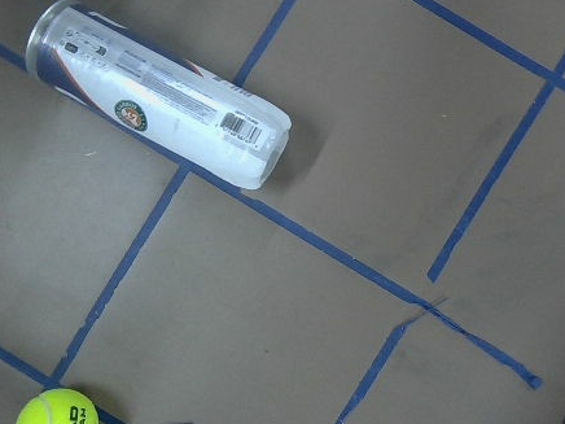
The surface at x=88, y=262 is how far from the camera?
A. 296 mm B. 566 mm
B.

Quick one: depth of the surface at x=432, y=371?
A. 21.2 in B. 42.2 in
A.

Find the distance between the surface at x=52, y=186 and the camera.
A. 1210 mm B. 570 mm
B.

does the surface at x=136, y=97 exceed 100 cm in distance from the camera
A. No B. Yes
A.

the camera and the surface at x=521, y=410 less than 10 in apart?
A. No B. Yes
A.

